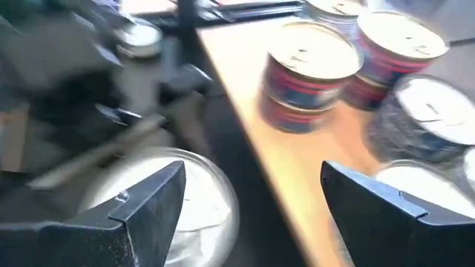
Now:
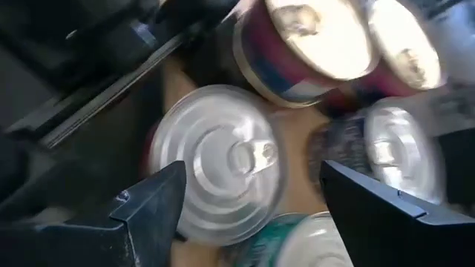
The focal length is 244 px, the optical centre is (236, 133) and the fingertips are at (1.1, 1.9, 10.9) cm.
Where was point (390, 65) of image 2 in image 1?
[391, 53]
